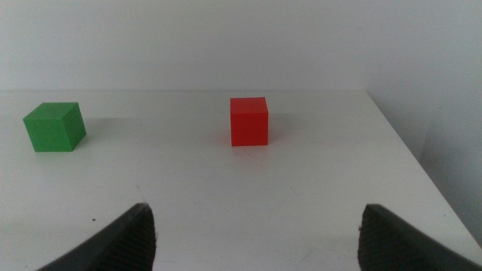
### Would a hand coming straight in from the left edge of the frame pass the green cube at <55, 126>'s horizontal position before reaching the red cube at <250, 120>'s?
yes

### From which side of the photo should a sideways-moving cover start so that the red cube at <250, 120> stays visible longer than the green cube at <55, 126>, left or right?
left

